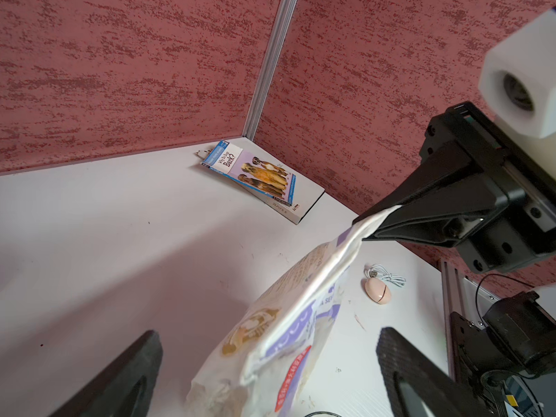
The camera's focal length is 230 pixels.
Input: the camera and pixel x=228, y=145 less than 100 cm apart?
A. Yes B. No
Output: A.
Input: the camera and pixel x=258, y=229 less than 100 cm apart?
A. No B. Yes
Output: B.
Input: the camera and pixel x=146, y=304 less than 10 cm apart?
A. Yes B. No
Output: B.
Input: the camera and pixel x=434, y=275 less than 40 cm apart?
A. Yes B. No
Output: B.
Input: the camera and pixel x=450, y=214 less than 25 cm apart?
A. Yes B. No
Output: A.
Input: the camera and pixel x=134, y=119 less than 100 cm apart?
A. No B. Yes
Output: B.
